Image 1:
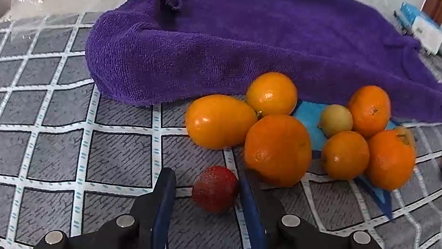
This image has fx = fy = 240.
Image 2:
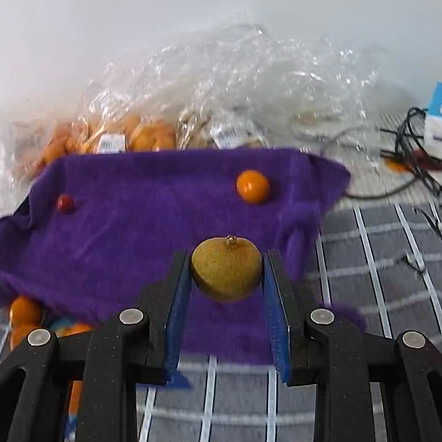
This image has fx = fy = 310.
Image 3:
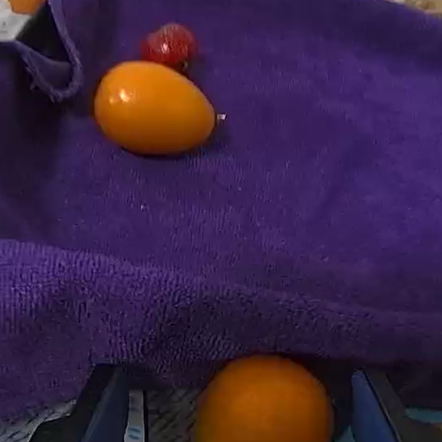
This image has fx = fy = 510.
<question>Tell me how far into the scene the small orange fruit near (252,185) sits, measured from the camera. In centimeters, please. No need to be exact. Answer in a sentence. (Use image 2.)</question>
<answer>The small orange fruit near (252,185) sits about 30 cm away.</answer>
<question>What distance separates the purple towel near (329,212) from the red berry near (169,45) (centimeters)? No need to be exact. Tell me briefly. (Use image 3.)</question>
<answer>Somewhere around 9 cm.</answer>
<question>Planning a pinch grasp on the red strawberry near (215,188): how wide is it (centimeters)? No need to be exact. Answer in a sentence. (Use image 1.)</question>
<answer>It measures about 2 cm.</answer>
